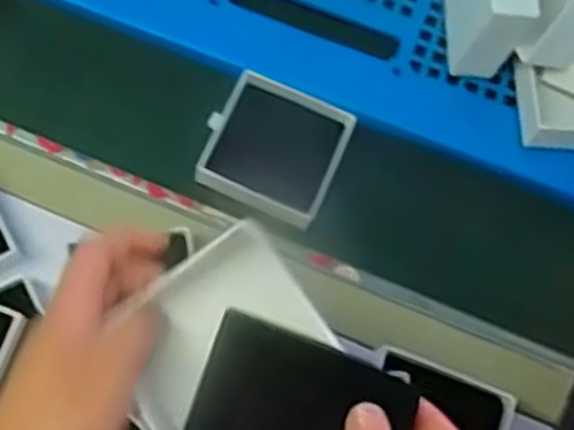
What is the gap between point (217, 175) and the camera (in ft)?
1.967

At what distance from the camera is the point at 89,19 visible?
0.598 m

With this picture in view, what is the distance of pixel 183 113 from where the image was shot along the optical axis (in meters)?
0.603

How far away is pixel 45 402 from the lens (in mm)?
336

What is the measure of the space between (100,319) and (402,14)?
1.304 feet

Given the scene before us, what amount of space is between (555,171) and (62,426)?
426 millimetres

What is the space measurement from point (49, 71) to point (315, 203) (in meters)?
0.225

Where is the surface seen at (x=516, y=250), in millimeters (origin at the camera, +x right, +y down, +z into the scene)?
(175, 25, 687)

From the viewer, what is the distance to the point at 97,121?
610 millimetres

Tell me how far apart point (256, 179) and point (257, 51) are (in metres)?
0.102

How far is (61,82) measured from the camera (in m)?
0.604

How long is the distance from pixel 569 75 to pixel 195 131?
0.268 m

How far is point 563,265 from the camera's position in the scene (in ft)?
2.221

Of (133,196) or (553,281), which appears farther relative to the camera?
(553,281)

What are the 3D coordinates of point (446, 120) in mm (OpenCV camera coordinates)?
(116, -73, 637)

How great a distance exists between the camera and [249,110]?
61.0 centimetres

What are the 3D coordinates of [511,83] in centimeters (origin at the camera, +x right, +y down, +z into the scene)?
(16.6, -10.2, 65.2)

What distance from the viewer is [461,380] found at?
23.04 inches

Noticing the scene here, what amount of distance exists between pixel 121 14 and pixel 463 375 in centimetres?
35.7
